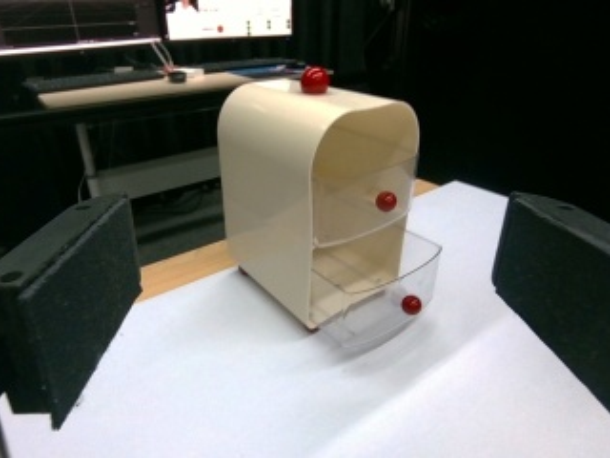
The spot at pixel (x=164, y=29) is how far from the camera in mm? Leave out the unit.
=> 1589
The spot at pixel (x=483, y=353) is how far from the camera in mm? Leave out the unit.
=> 386
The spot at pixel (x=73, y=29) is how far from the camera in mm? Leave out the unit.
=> 1391
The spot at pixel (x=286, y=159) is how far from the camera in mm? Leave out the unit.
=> 336
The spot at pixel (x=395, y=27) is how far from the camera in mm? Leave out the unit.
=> 1496
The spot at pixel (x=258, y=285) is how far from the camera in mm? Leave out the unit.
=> 478
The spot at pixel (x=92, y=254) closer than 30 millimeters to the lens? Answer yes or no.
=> No
